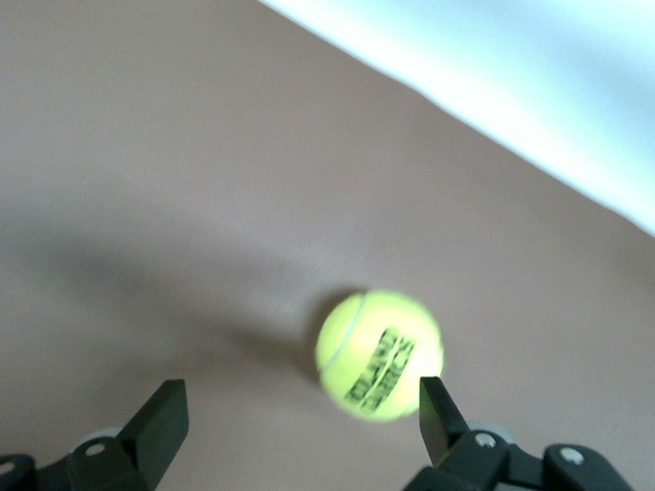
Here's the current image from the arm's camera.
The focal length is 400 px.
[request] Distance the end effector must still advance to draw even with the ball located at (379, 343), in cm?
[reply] ~2.4 centimeters.
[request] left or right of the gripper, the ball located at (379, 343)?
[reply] Right.
